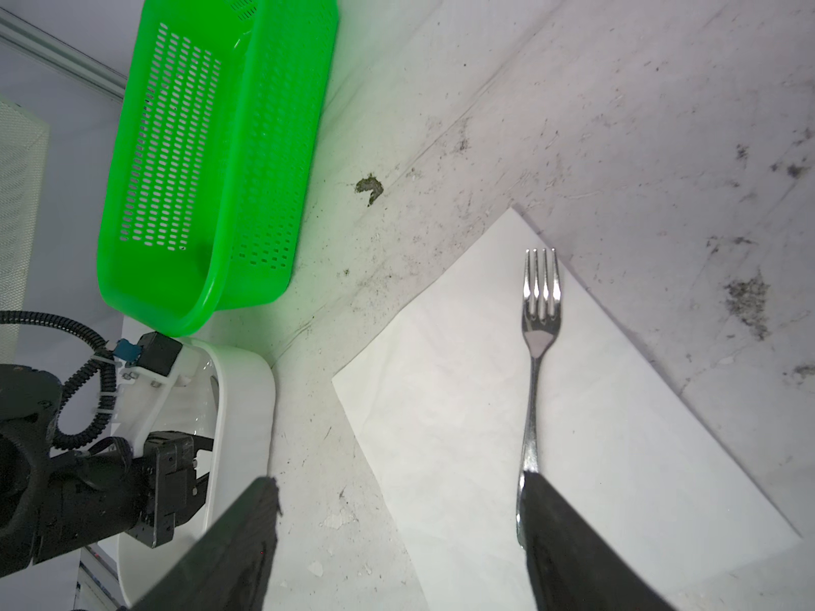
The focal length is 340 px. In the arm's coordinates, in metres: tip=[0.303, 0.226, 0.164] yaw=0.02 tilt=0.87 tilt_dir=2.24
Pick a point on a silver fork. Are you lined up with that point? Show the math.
Silver fork: at (540, 296)
Going straight down, the gripper lands at: (528, 421)
Gap right in the image ~ 0.012 m
Gap up in the image ~ 0.072 m
Image right, in the arm's axes = (cos(yaw), sin(yaw)) = (cos(0.02), sin(0.02)) = (1.000, 0.020)
Image up, in the arm's axes = (-sin(yaw), cos(yaw)) = (-0.020, 1.000)
Move = gap right * image right + gap up * image up = 0.012 * (1.000, 0.020) + 0.072 * (-0.020, 1.000) = (0.011, 0.072) m
New position = tip + move = (0.303, 0.226) + (0.011, 0.072) = (0.314, 0.298) m
Length of the move = sqrt(0.011**2 + 0.072**2) = 0.073 m
Lined up (within 0.02 m)? 0.073 >= 0.02, so no
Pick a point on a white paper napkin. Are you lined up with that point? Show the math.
White paper napkin: at (431, 391)
Going straight down, the gripper lands at: (528, 421)
Gap right in the image ~ -0.066 m
Gap up in the image ~ 0.015 m
Image right, in the arm's axes = (cos(yaw), sin(yaw)) = (cos(0.02), sin(0.02)) = (1.000, 0.020)
Image up, in the arm's axes = (-sin(yaw), cos(yaw)) = (-0.020, 1.000)
Move = gap right * image right + gap up * image up = -0.066 * (1.000, 0.020) + 0.015 * (-0.020, 1.000) = (-0.066, 0.014) m
New position = tip + move = (0.303, 0.226) + (-0.066, 0.014) = (0.237, 0.240) m
Length of the move = sqrt((-0.066)**2 + 0.014**2) = 0.067 m
Lined up (within 0.02 m)? 0.067 >= 0.02, so no
